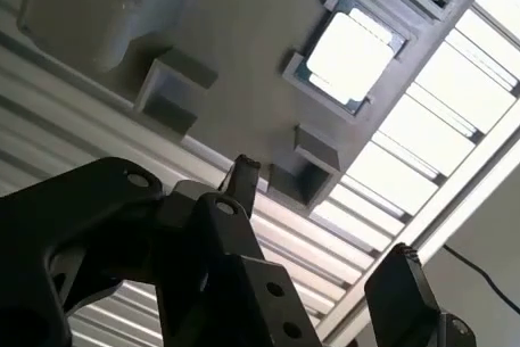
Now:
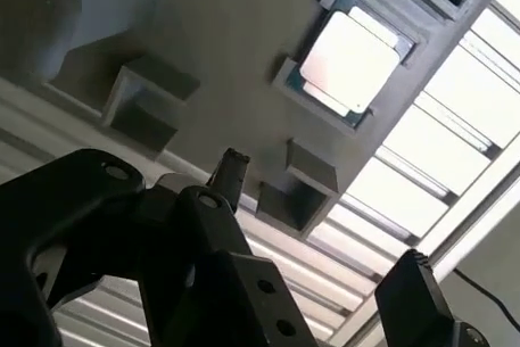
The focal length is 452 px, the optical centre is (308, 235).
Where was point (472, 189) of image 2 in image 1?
[459, 171]
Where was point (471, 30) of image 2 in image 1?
[455, 28]
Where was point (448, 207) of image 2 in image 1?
[438, 187]
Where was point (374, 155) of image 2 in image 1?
[371, 139]
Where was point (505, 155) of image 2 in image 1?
[488, 140]
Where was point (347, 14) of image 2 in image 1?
[348, 14]
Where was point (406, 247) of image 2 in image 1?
[401, 224]
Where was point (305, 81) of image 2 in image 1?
[311, 73]
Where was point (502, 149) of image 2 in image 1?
[485, 135]
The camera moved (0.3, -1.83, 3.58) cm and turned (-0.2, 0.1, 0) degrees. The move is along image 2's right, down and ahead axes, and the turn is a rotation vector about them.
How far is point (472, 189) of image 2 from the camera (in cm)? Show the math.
Match in image 1: (459, 171)
Lens distortion: small
Without the rotation = (459, 171) rotated by (0.2, -0.1, 0) degrees = (458, 169)
Parallax in y = 169 - 189 = -20 px
Pixels from centre = 169 - 235 = -66 px
Depth = (focal length * move down - pixels from centre * move ahead) / parallax = (452 * (-1.83) - (-66) * 3.58) / (-20) = (-827.16 - (-236.28)) / (-20) = -590.88 / (-20) = 29.5 cm
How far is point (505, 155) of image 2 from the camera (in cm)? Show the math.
Match in image 1: (488, 140)
Lens distortion: small
Without the rotation = (488, 140) rotated by (0.2, -0.1, 0) degrees = (487, 138)
Parallax in x = 487 - 505 = -18 px
Pixels from centre = 487 - 308 = 179 px
Depth = (focal length * move right - pixels from centre * move ahead) / parallax = (452 * 0.3 - 179 * 3.58) / (-18) = (135.6 - 640.82) / (-18) = -505.22 / (-18) = 28.1 cm
